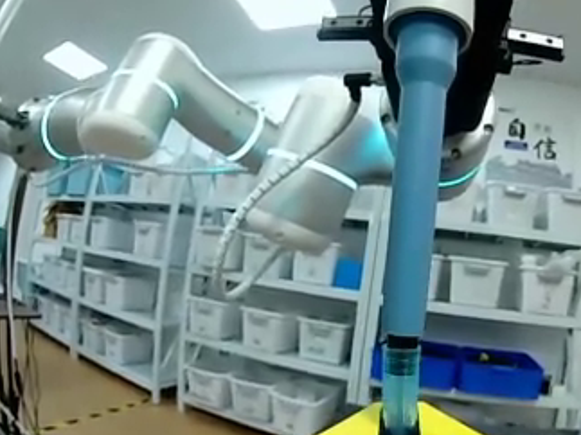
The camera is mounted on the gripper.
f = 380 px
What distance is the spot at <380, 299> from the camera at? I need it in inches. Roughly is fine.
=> Approximately 72 in
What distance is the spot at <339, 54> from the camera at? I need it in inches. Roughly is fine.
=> Approximately 108 in
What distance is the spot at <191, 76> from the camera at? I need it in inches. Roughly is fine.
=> Approximately 22 in
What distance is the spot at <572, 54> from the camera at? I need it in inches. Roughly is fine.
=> Approximately 70 in
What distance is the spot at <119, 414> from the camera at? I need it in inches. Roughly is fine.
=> Approximately 78 in
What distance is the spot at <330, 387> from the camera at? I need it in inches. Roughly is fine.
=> Approximately 83 in
